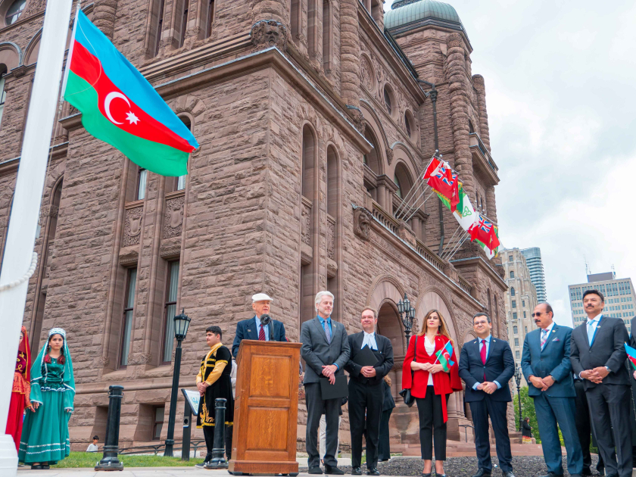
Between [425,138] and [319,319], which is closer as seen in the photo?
[319,319]

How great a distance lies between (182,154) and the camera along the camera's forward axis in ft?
30.2

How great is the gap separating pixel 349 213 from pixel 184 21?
7.59 m

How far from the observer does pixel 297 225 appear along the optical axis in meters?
14.9

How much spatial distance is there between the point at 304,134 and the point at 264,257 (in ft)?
15.9

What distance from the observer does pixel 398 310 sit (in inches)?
752

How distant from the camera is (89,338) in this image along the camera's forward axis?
15237 millimetres

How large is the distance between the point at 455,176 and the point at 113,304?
1357 centimetres

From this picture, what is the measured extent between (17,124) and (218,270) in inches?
503

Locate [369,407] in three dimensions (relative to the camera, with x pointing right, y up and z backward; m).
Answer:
(0.68, -2.23, -7.93)

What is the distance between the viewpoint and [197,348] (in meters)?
13.4

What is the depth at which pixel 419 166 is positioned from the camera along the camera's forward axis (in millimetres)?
30480

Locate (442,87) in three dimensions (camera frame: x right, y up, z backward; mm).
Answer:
(6943, 8414, -33366)

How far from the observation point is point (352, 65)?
20.2m

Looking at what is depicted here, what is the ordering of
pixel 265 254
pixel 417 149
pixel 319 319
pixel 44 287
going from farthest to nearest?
pixel 417 149
pixel 44 287
pixel 265 254
pixel 319 319

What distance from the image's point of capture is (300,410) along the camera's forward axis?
13245 millimetres

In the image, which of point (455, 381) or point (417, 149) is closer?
point (455, 381)

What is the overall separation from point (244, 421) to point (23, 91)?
2033 cm

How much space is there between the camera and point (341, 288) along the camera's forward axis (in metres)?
16.6

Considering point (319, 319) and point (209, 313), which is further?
point (209, 313)

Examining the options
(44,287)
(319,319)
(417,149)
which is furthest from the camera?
(417,149)

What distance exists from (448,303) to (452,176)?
575 cm

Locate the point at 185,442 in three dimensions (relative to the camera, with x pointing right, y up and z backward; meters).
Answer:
(-2.33, -3.60, -10.66)
